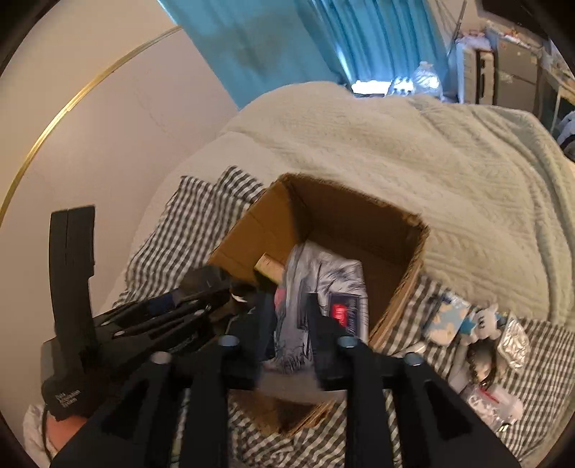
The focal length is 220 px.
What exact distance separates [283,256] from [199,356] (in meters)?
0.313

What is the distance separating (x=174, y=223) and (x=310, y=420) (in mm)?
447

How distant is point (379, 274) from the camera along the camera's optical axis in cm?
30.9

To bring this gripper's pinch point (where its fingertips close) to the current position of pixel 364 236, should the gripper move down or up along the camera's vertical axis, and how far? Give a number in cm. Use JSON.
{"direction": "up", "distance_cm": 4.3}

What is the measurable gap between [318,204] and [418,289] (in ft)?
0.677

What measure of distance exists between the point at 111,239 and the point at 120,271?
159 mm

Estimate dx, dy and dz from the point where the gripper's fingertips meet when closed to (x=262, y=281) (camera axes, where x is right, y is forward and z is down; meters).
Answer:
(-0.040, 0.223, 0.028)

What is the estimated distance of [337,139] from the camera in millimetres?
473

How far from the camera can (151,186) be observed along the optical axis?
60.9cm

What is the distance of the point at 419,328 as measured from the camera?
10.39 inches

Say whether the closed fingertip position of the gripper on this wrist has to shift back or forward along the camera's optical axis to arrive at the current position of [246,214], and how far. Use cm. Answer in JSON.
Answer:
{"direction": "forward", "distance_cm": 18.2}

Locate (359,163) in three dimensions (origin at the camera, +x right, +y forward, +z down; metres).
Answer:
(0.150, 0.419, -0.160)

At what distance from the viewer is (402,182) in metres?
0.360

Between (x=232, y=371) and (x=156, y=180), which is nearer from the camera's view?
(x=232, y=371)

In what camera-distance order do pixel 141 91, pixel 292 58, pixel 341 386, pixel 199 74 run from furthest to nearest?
1. pixel 292 58
2. pixel 199 74
3. pixel 141 91
4. pixel 341 386

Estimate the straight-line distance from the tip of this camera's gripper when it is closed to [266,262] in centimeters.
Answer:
21.5

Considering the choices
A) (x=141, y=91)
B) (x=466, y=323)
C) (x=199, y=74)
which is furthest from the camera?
(x=199, y=74)

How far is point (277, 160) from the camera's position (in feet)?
1.655

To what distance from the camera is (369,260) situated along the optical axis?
0.328 meters

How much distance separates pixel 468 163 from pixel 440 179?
0.314ft

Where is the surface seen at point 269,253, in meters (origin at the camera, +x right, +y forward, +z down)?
(-0.028, 0.359, 0.019)

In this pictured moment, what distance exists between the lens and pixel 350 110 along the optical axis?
512 millimetres

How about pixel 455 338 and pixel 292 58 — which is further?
pixel 292 58

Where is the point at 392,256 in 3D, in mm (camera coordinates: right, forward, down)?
(150, 292, 21)

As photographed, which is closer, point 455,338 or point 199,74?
point 455,338

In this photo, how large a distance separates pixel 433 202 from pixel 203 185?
18.20 inches

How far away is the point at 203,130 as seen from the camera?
70.4 centimetres
